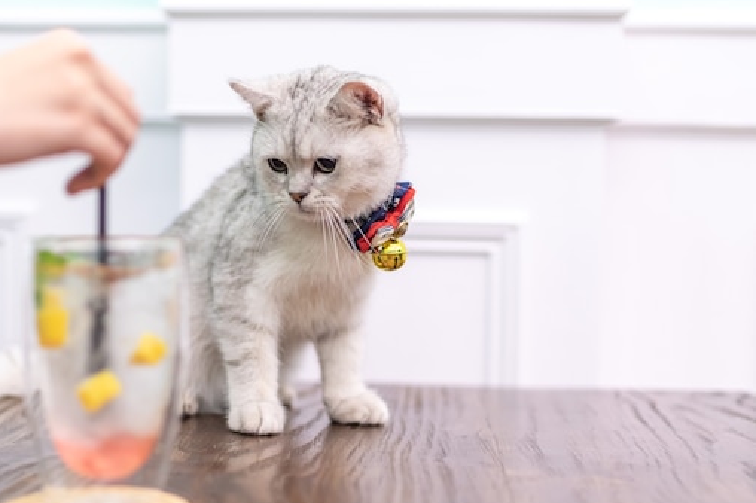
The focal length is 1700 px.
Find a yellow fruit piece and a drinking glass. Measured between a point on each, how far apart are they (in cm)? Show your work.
Yellow fruit piece: at (52, 319), depth ≈ 88.6 cm
Drinking glass: at (104, 389), depth ≈ 88.4 cm
Difference in the image plane ≈ 4.5 cm
Depth difference = 88.6 - 88.4 = 0.2 cm
Straight-line distance = √(difference in the image plane² + depth difference²) = √(4.5² + 0.2²) = 4.5 cm
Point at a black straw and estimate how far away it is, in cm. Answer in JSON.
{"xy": [100, 292], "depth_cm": 88.2}
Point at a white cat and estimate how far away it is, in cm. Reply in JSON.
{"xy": [277, 255], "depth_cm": 131.6}
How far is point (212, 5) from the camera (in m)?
1.73
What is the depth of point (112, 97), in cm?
92.2
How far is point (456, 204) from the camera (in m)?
1.76
